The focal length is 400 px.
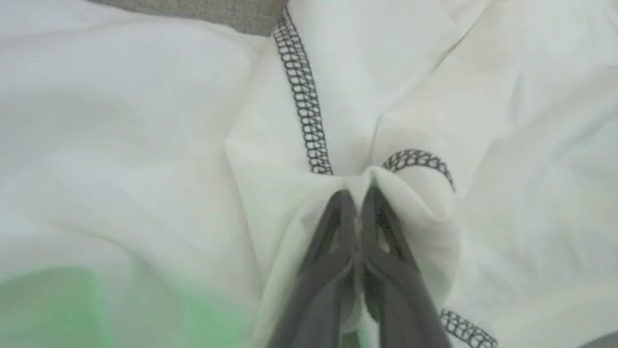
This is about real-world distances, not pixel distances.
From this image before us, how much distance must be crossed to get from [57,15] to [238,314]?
12.6 cm

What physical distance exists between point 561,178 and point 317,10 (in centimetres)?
16.1

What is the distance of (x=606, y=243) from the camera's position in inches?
8.00

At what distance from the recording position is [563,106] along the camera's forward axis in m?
0.228

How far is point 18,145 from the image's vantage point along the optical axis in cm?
13.5

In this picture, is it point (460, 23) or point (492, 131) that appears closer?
point (492, 131)

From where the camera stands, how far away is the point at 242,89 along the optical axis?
0.563ft

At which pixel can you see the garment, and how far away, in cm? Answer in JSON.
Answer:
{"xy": [475, 100], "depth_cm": 19.2}

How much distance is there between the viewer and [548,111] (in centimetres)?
22.5

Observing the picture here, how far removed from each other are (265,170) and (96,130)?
60 millimetres

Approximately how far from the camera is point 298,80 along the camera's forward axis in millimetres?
165

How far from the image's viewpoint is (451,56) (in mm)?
212

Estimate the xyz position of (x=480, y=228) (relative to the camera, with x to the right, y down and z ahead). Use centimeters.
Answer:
(7.9, 2.5, 17.8)

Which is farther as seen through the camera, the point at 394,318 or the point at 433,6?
the point at 433,6

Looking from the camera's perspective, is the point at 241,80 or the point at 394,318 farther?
the point at 241,80

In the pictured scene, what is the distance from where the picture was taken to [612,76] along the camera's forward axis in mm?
253

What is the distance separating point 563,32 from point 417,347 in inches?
10.84

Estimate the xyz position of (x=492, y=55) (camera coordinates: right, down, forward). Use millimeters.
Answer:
(101, -65, 211)
